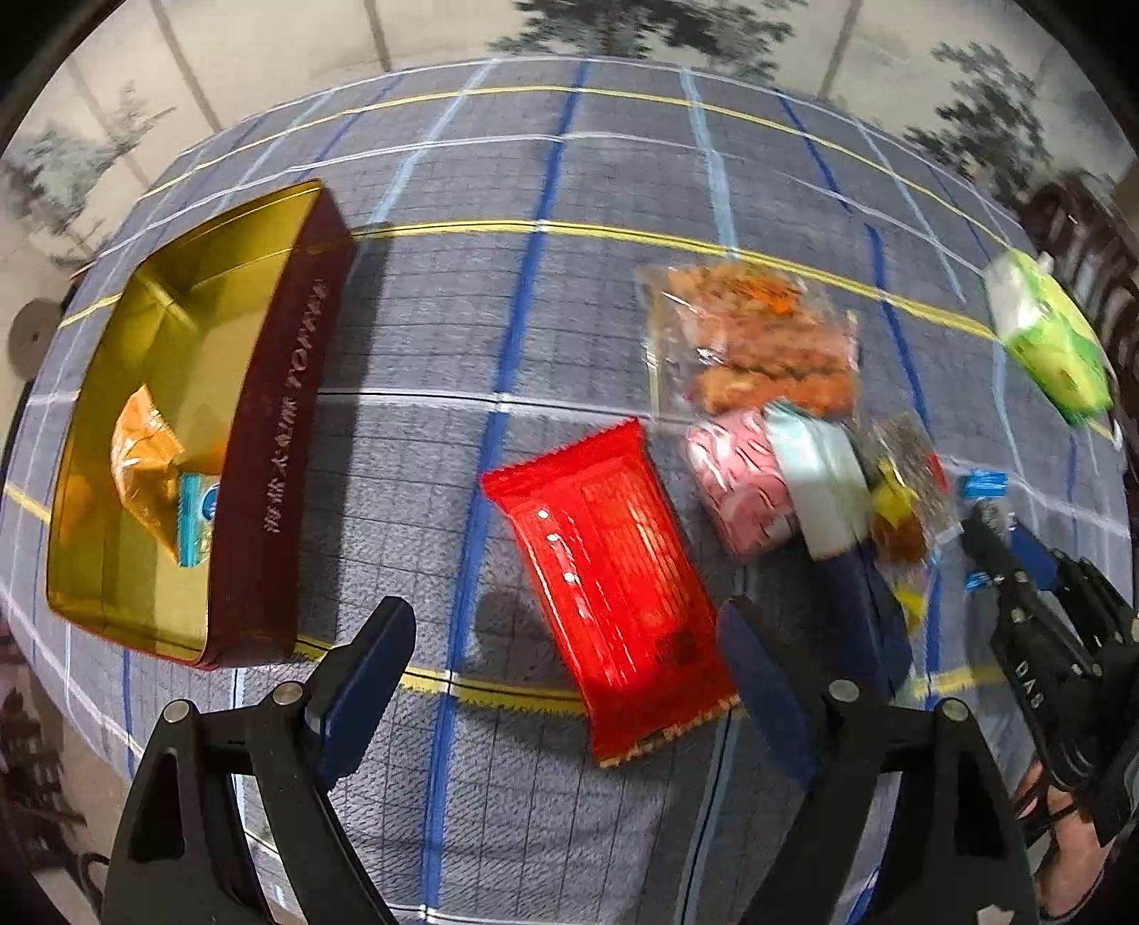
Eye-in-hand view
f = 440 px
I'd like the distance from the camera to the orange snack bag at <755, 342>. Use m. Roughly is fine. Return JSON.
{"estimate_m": 0.15}
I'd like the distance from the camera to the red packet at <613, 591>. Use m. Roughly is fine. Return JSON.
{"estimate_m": 0.14}
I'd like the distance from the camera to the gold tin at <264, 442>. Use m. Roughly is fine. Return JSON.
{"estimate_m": 0.14}
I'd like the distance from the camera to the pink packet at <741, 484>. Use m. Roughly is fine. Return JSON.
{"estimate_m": 0.14}
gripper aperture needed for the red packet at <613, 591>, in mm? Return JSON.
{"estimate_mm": 53}
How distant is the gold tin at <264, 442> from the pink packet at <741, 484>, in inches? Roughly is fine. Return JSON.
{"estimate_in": 7}
